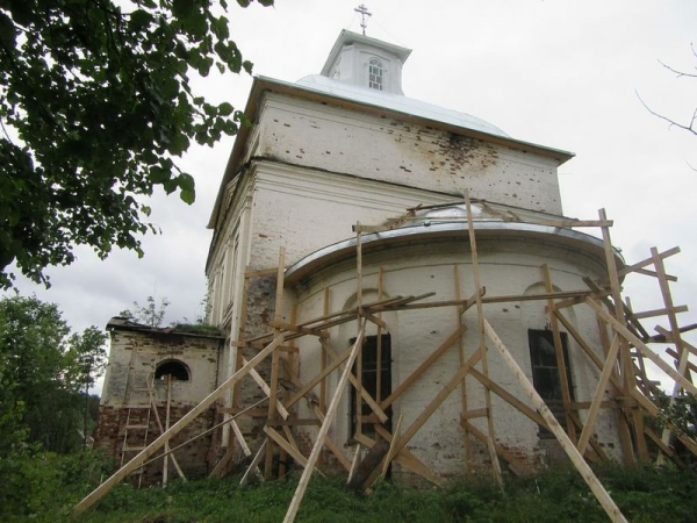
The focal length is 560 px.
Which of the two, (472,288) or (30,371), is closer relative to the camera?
(472,288)

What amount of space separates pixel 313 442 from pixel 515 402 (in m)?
4.29

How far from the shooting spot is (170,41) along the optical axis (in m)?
4.61

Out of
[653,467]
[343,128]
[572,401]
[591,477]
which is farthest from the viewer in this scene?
[343,128]

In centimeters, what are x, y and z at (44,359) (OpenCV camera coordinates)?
(-1243, 402, 2305)

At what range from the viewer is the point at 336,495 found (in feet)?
25.2

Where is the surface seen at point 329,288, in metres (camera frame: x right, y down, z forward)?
(-0.39, 0.55, 11.33)

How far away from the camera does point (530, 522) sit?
583cm

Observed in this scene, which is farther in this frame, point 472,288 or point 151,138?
point 472,288

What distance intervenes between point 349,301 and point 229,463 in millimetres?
4110

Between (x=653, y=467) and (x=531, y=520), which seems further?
(x=653, y=467)

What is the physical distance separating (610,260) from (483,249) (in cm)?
218

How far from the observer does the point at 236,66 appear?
15.8ft

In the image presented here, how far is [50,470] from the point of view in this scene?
17.9 ft

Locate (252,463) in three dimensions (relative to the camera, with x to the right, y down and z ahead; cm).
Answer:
(-168, 354, 990)

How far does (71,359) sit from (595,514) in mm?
22450

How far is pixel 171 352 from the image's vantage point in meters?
14.2

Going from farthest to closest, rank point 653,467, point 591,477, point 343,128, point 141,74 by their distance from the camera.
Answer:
1. point 343,128
2. point 653,467
3. point 591,477
4. point 141,74

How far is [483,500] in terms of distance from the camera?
6.87m

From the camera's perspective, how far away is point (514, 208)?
15938 millimetres

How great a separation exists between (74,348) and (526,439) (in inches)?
949

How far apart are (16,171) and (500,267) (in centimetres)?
765

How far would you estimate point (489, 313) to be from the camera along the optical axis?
9.60 m
